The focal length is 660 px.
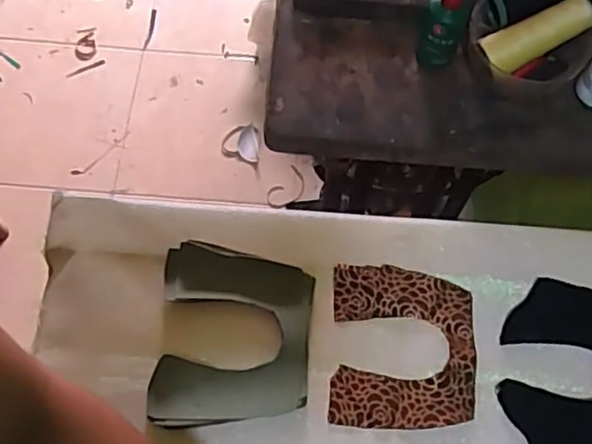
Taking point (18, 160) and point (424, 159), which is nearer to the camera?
point (424, 159)

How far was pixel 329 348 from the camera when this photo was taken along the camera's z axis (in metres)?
0.569

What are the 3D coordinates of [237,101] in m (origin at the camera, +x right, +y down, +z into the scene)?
(-0.142, -0.292, 1.605)

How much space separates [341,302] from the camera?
0.584 meters

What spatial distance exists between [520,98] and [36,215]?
1.152 metres

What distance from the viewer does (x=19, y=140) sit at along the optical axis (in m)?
1.552

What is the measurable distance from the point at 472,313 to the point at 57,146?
121.6 centimetres

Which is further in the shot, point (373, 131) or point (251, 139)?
point (251, 139)

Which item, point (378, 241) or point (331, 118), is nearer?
point (378, 241)

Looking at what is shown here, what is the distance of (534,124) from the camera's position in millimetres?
685

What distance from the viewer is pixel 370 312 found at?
58.1cm

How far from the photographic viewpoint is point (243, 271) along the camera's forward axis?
581mm

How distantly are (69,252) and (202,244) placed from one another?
0.402 ft

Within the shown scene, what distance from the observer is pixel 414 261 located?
1.962 feet

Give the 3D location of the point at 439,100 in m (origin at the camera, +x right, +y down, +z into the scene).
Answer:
(0.149, -0.126, 0.684)

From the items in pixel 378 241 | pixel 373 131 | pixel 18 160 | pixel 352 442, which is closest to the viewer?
pixel 352 442

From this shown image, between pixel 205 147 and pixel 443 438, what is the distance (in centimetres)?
111.4

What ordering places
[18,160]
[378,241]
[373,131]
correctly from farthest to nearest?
[18,160] → [373,131] → [378,241]

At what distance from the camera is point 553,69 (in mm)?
685

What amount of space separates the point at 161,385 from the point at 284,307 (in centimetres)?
12.2

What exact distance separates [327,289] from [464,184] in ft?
2.057

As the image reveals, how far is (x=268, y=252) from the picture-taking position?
58.6 centimetres

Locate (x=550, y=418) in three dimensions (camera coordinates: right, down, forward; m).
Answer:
(0.212, 0.164, 0.547)
